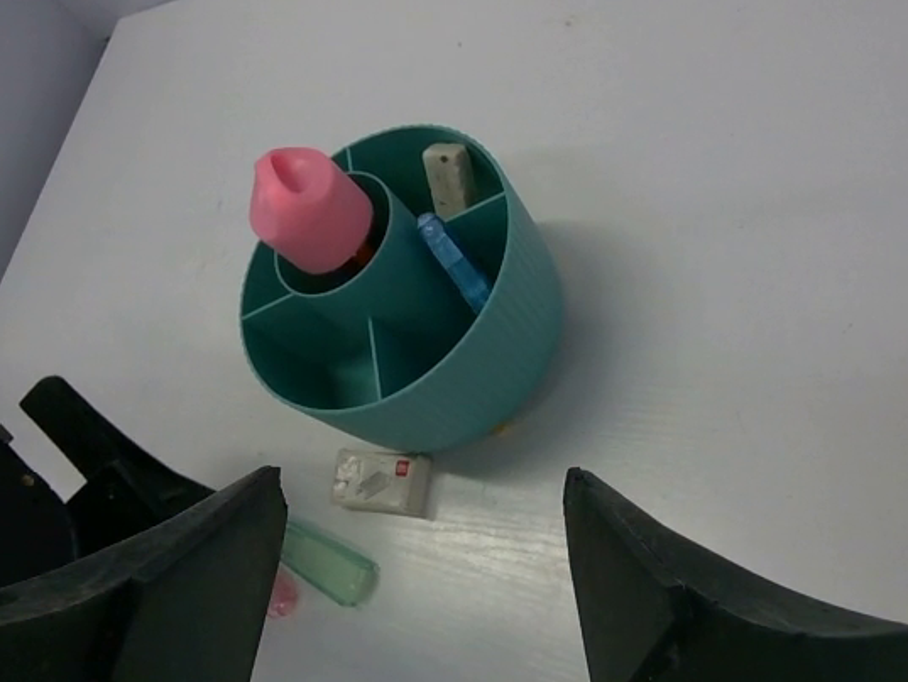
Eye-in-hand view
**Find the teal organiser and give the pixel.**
(509, 313)

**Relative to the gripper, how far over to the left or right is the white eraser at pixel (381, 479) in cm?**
left 3.1

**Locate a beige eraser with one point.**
(448, 170)

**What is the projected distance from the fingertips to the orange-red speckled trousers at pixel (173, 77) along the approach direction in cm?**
Not visible

